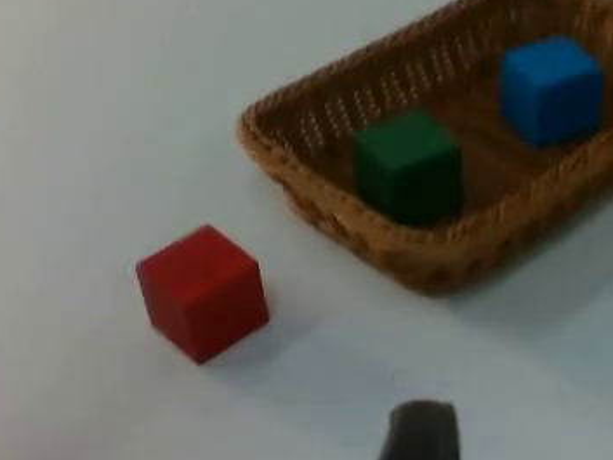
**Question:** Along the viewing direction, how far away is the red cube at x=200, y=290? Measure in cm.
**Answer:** 56.8 centimetres.

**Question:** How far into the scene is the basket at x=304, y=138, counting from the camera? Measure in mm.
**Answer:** 689 millimetres.

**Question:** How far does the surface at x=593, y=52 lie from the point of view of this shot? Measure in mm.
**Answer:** 743 millimetres.

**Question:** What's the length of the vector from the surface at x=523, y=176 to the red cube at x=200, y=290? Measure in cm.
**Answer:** 23.0 centimetres.

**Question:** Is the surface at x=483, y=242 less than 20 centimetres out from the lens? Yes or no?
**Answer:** No.

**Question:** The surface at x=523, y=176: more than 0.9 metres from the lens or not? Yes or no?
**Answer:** No.

